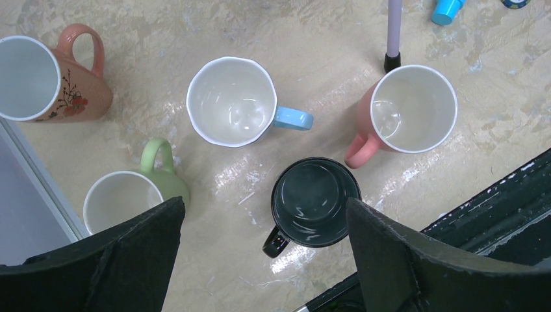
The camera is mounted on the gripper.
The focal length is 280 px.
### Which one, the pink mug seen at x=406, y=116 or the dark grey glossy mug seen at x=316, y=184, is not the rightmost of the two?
The dark grey glossy mug.

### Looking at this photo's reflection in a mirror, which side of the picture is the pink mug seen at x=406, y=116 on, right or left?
Left.

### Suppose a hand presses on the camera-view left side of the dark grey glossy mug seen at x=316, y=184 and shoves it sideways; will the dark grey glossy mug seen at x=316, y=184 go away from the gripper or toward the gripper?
Away from the gripper.

